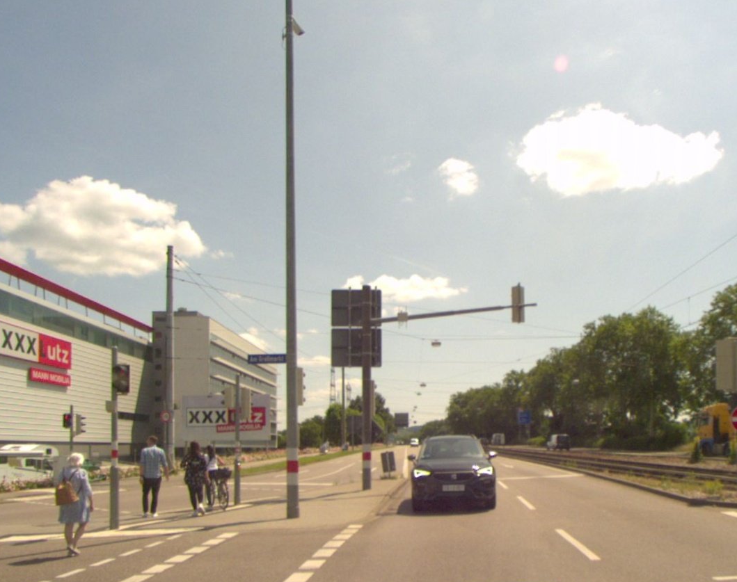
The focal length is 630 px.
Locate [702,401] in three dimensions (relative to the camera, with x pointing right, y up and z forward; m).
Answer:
(32.98, -10.41, 58.70)

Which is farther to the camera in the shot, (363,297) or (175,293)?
(175,293)

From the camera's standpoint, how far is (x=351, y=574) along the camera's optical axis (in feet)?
24.2

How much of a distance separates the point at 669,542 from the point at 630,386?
64565 mm

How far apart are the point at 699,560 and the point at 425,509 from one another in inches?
286

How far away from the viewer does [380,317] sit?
789 inches

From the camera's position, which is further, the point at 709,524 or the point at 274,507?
the point at 274,507

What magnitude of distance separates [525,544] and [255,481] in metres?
21.3

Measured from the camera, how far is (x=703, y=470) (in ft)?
86.6

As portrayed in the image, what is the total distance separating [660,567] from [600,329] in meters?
74.7

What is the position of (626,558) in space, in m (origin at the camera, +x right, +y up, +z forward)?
(3.45, -3.47, 7.59)

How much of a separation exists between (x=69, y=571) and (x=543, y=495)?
39.0 ft

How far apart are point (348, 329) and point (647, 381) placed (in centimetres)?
5715

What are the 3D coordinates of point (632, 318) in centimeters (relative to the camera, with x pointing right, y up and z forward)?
(3275, -315, 7631)

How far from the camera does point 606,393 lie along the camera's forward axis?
75783 millimetres

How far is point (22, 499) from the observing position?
2385cm

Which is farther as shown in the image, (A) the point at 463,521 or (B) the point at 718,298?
(B) the point at 718,298

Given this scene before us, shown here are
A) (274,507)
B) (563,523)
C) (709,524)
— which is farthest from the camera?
(274,507)

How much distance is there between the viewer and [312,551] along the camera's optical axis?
9.15 metres

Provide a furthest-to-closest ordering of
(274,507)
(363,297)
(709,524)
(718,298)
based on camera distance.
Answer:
(718,298), (363,297), (274,507), (709,524)

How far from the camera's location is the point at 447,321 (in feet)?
63.2

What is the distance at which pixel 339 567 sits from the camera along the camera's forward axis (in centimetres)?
778

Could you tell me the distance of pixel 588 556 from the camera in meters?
7.84
